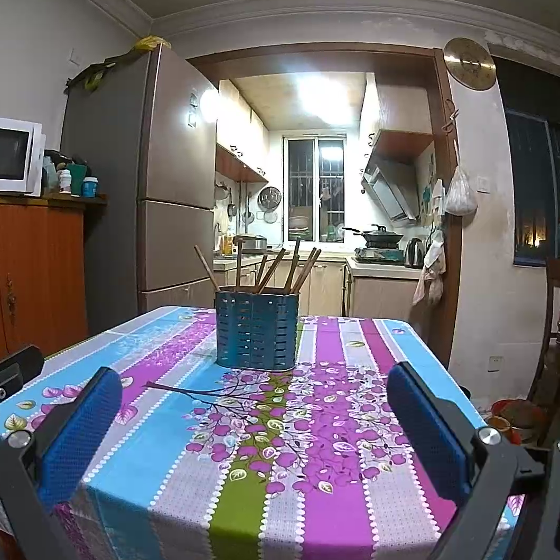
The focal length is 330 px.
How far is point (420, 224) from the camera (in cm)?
222.6
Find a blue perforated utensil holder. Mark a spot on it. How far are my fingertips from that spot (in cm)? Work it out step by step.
Where the fingertips would meet: at (257, 369), depth ≈ 12.9 cm
Blue perforated utensil holder: at (257, 327), depth ≈ 55.6 cm
Ahead = object depth − fingertip depth = 55.6 − 12.9 = 42.7 cm
Right of the fingertips ≈ 0.4 cm
Down from the fingertips ≈ 4.5 cm
Distance = √(ahead² + right² + down²) = √(42.7² + 0.4² + 4.5²) = 42.9 cm
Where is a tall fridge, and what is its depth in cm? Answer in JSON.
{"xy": [140, 131], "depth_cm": 112.5}
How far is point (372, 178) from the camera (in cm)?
277.9
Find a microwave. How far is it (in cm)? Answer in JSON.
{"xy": [2, 162], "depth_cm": 72.3}
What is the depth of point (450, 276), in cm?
149.9
